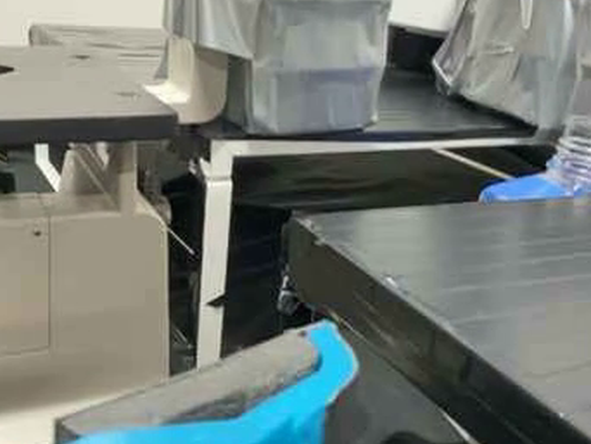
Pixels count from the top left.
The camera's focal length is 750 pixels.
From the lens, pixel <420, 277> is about 257 mm away.
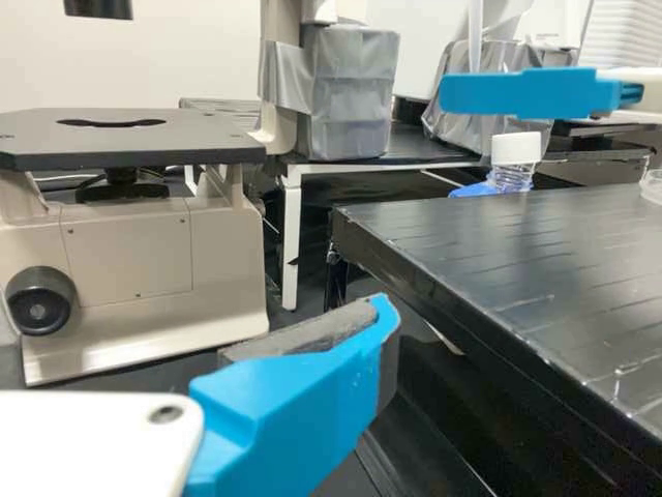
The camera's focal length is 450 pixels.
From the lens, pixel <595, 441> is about 149 mm away.
